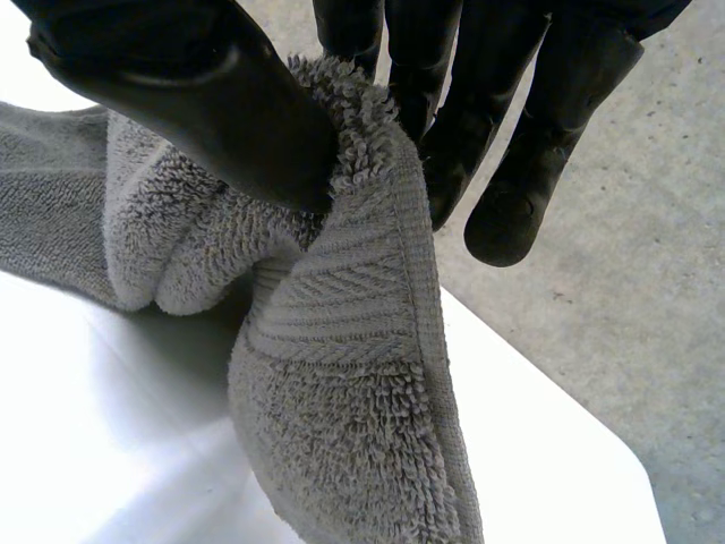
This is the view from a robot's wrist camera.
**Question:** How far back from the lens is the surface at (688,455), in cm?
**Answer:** 61.3 centimetres

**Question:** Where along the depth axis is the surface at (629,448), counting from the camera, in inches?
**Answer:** 25.4 inches

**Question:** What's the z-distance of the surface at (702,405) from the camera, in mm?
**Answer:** 598 millimetres

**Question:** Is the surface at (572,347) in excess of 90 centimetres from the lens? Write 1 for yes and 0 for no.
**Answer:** 0

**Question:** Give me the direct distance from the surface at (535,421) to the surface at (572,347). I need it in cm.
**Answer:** 15.2 centimetres

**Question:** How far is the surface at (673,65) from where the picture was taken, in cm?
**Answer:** 56.0 centimetres

